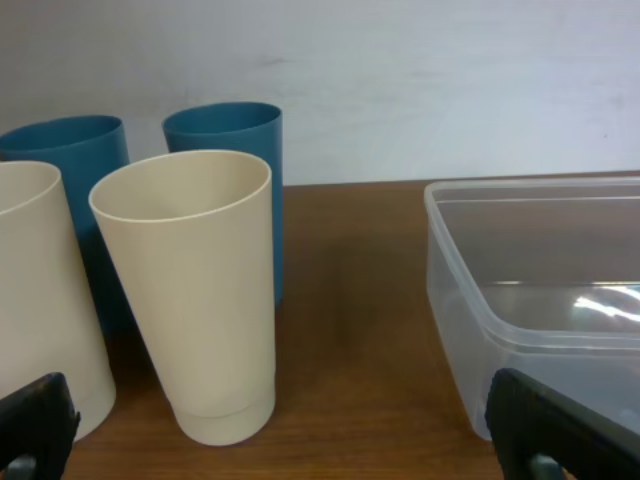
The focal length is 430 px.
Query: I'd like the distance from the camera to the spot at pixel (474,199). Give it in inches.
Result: 14.3 in
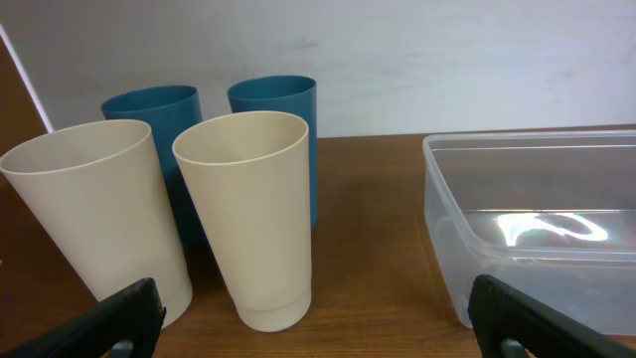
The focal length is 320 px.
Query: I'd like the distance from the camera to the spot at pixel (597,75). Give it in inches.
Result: 22.1 in
